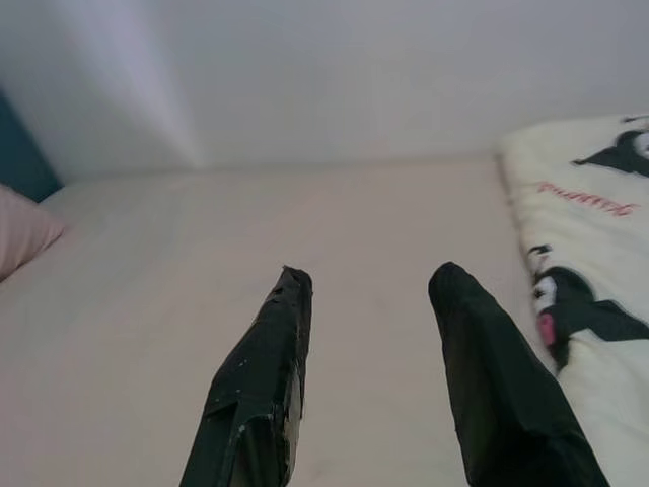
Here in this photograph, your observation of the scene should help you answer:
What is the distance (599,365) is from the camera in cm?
44.0

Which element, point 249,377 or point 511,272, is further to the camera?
point 511,272

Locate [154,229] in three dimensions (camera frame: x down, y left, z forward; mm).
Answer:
(-29, 378, 906)

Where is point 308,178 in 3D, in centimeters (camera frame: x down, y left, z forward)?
(-15.1, 4.3, 96.9)

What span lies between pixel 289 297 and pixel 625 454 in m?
0.430

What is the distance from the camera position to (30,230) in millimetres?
917

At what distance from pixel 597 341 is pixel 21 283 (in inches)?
41.16

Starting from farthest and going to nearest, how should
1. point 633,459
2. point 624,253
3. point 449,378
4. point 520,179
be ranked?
point 520,179 → point 624,253 → point 633,459 → point 449,378

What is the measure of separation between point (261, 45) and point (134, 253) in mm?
515

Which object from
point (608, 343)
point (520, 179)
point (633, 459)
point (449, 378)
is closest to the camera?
point (449, 378)

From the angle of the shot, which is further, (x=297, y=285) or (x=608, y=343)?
(x=608, y=343)

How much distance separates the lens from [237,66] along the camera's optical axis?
3.015 ft

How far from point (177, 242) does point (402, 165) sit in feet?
1.706

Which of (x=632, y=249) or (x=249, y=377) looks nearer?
(x=249, y=377)

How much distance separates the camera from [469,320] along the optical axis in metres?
0.081

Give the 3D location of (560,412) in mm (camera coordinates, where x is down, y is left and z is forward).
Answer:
(26, -36, 63)

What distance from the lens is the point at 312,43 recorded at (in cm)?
86.7

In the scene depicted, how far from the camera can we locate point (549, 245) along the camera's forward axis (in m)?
0.597

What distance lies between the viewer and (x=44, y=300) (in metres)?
0.826

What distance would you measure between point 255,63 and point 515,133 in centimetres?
57.6

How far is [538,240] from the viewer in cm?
61.4

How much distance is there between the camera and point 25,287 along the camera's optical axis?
2.849ft

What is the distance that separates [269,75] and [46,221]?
612mm
